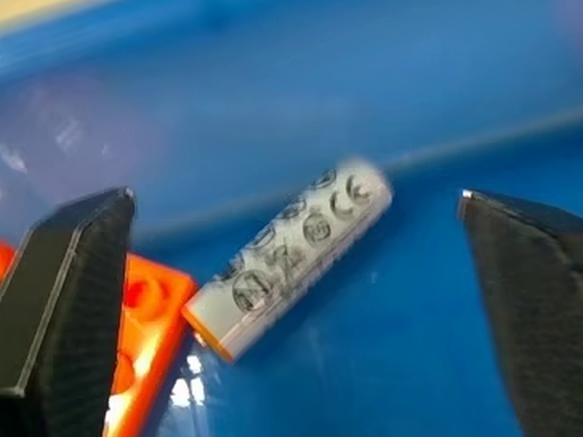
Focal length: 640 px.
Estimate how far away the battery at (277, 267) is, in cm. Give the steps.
Real size: about 5.4 cm
Endpoints: (202, 340), (379, 170)
Size in pixels = sqrt((379 - 202)^2 + (340 - 170)^2) = 245 px
Depth = focal length * real size / size in pixels = 640 * 5.4 / 245 = 14.1 cm
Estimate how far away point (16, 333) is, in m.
0.064
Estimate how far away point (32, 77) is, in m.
0.108
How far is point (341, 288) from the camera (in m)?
0.139
